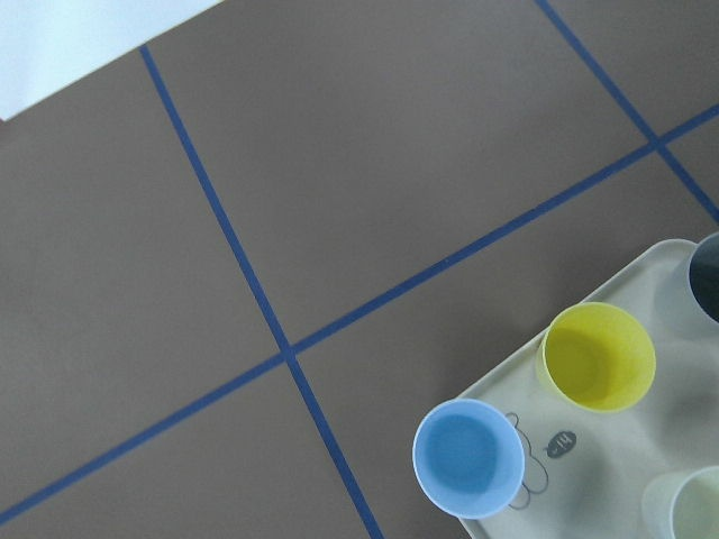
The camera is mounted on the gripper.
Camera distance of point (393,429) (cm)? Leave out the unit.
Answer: 47
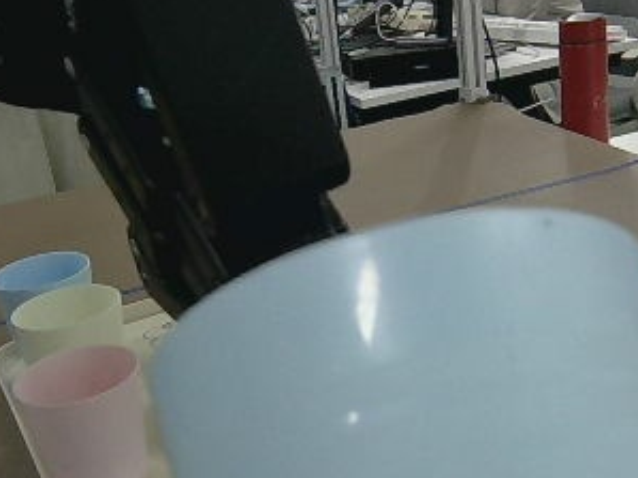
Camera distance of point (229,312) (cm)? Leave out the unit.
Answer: 16
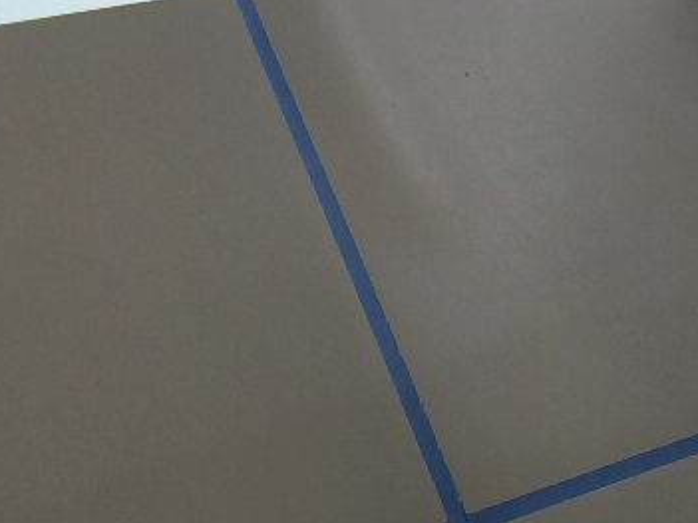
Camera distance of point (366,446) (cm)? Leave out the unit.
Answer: 46
